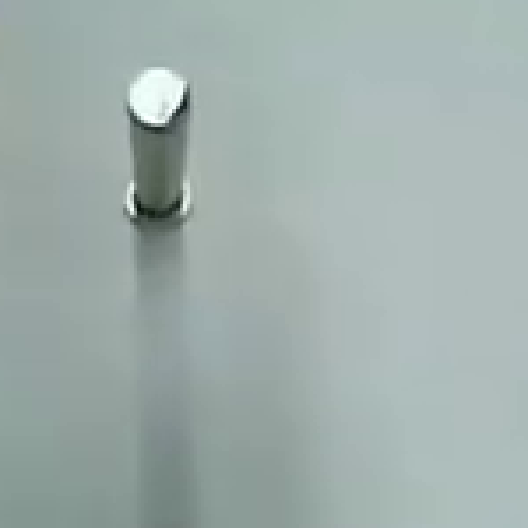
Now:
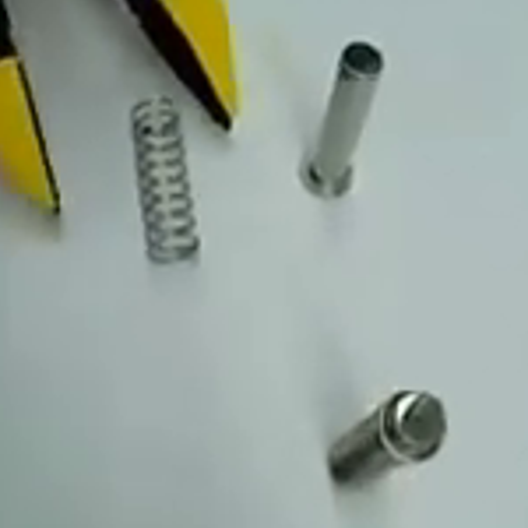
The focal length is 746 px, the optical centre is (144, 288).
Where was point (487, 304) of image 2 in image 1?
[328, 413]
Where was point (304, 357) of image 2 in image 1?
[69, 440]
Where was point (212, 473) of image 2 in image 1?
out of view
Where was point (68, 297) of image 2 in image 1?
out of view
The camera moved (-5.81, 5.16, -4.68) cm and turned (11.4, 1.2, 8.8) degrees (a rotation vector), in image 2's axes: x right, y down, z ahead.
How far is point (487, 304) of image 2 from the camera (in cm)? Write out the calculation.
In image 1: (328, 413)
Lens distortion: too large to triangulate
Depth by eye ≈ 21.2 cm
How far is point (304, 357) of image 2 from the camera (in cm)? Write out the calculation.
In image 1: (69, 440)
Lens distortion: small
Without the rotation = (69, 440) rotated by (-11.4, -1.2, -8.8) degrees = (85, 615)
Shift in y = 615 − 357 = 258 px
Pixels from centre = 615 − 288 = 327 px
Depth = (focal length × move down − pixels from centre × move ahead) / shift = (746 × 5.16 − 327 × (-4.68)) / 258 = (3849.36 − (-1530.36)) / 258 = 5379.72 / 258 = 20.9 cm
